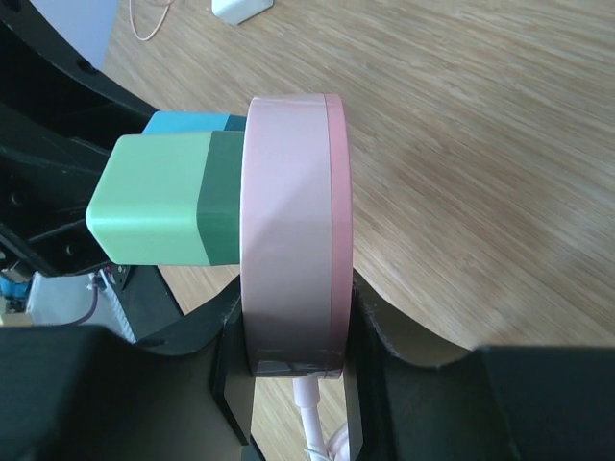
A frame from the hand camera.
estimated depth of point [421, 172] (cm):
24.5
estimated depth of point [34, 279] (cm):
88.1
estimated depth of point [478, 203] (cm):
22.1
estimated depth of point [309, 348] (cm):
10.5
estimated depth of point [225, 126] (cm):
14.4
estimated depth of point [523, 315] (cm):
20.3
